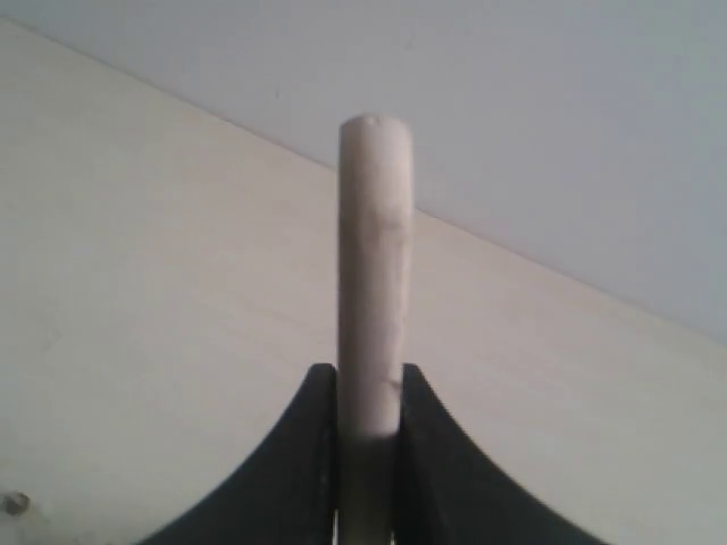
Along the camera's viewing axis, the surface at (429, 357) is 34.6cm out.
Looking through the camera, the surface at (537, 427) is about 32.9cm away.
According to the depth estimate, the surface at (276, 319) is 32.7cm from the camera.
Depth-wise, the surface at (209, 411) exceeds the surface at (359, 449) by 17.6cm.
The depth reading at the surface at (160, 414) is 25.6cm.
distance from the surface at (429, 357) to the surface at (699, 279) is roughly 26.1cm
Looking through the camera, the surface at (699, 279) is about 45.8cm away.
